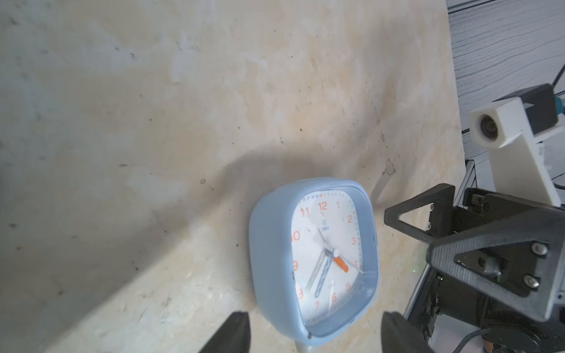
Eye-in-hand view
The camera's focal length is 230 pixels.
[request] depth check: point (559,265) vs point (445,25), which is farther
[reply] Point (445,25)
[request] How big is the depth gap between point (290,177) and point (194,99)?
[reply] Approx. 0.040 m
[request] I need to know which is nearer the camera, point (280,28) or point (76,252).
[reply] Point (76,252)
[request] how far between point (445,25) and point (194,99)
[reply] Approx. 0.447 m
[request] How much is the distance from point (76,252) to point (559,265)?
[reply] Approx. 0.249 m
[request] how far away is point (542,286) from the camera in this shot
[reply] Approx. 0.124 m
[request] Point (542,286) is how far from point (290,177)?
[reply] Approx. 0.172 m
